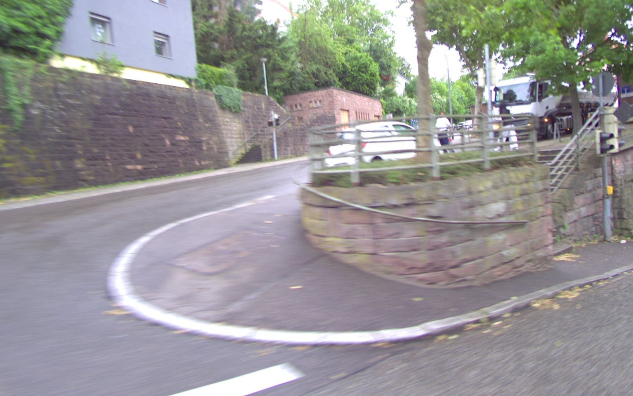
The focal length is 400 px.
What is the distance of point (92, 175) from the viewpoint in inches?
697

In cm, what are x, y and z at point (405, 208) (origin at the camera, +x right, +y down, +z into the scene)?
(123, 14, 556)

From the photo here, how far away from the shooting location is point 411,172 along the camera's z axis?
227 inches

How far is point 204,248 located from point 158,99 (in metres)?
17.8

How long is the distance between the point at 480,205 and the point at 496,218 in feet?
1.28

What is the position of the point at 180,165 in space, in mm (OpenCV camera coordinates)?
(-7254, -1674, 21924)

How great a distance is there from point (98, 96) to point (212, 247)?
52.5ft

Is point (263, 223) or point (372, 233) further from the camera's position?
point (263, 223)

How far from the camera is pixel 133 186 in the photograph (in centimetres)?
1708

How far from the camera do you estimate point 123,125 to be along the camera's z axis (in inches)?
769

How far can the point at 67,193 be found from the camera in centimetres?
1600

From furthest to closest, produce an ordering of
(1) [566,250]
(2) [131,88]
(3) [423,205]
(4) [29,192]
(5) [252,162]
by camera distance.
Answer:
(5) [252,162] > (2) [131,88] > (4) [29,192] > (1) [566,250] > (3) [423,205]

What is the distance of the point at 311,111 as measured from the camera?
37.6 m

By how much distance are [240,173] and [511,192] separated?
14.0m

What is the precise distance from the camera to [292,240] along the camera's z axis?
6389mm

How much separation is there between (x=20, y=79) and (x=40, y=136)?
221 centimetres

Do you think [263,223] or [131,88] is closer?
[263,223]

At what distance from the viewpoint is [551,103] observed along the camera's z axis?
18792 mm

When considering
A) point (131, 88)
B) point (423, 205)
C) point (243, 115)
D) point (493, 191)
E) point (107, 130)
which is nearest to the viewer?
point (423, 205)

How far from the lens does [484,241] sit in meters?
6.05

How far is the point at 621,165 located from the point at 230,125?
2319 cm

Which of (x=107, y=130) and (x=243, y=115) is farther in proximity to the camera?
(x=243, y=115)

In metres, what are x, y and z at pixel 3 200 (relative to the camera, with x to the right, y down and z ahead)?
(-10.81, 0.05, 14.46)
